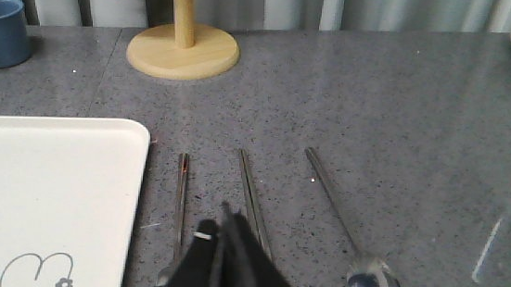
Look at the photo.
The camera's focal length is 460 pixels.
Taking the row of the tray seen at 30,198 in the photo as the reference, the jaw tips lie below it.
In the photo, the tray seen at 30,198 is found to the left of the gripper.
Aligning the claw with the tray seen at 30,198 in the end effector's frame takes 16.0 cm left and 11.9 cm down.
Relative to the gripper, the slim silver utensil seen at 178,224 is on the left.
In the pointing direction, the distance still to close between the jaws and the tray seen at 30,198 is 24.0 cm.
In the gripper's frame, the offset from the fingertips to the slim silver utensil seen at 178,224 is 3.5 cm left, 12.9 cm down and 21.6 cm forward.
